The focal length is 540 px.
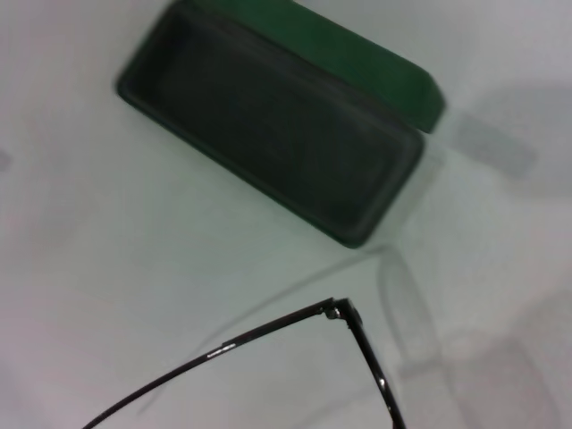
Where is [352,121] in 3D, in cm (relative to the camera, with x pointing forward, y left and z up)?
(27.6, -3.1, 4.8)

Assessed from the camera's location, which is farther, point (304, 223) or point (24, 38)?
point (24, 38)

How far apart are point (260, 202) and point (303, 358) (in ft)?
0.28

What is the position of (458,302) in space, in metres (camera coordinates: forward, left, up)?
(0.260, -0.080, -0.041)

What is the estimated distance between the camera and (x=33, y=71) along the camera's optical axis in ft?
1.13

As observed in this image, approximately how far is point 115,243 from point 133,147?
5.7cm

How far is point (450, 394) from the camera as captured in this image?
0.25 metres

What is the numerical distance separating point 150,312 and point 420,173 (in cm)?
16.1

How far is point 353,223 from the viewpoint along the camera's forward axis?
10.53 inches

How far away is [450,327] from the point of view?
0.850 feet

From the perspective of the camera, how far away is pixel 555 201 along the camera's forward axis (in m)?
0.26

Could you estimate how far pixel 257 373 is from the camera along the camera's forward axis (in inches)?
10.84

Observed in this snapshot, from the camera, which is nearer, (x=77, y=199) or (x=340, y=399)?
(x=340, y=399)

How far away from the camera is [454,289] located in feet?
0.86

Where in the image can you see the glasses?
[344,311]

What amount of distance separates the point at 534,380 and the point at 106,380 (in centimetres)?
21.3

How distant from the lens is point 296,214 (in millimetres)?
277

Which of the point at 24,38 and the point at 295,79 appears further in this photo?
the point at 24,38
